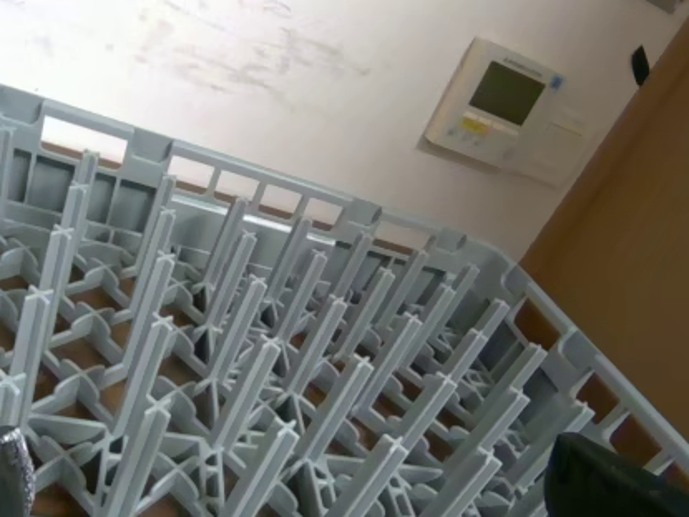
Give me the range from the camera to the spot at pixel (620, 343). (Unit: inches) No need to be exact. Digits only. 27
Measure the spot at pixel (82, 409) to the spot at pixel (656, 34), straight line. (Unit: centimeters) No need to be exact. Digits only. 77
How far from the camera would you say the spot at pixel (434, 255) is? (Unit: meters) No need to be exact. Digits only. 0.52
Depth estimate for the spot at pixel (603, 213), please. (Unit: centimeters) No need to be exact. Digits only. 77
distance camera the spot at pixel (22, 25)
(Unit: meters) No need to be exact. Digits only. 0.48
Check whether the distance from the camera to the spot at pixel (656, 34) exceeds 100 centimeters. no
